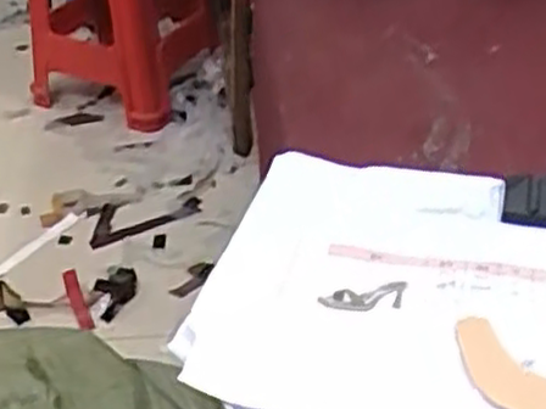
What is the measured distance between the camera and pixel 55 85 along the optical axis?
1.93 metres

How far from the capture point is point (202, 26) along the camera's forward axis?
1901 mm

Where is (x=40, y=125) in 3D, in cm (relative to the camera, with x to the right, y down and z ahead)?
(-52.1, -17.7, 196.5)

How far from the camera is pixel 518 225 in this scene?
1.808 feet

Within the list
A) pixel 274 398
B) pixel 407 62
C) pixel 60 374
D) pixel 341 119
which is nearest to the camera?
pixel 274 398

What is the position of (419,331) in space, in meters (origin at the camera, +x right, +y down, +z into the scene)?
(0.079, 0.069, 0.479)

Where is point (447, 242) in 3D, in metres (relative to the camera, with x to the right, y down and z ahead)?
(0.106, 0.023, 0.542)

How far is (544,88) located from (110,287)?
0.97 meters

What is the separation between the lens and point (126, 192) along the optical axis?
175.6 cm

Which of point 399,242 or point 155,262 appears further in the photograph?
point 155,262

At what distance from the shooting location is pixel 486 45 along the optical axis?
2.510 ft

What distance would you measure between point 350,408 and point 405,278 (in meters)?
0.11

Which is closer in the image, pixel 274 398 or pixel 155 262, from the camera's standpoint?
pixel 274 398

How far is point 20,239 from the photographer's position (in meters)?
1.73

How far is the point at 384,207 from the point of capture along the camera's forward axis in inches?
21.74

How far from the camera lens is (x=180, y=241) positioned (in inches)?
63.17

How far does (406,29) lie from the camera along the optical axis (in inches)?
30.80

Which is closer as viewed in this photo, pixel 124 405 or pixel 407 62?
pixel 407 62

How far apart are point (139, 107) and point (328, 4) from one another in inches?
47.58

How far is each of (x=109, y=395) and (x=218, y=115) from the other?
105.3 centimetres

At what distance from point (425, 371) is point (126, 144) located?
4.889ft

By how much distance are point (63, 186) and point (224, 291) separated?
4.293ft

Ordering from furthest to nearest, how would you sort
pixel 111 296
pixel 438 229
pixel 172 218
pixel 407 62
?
pixel 172 218 → pixel 111 296 → pixel 407 62 → pixel 438 229
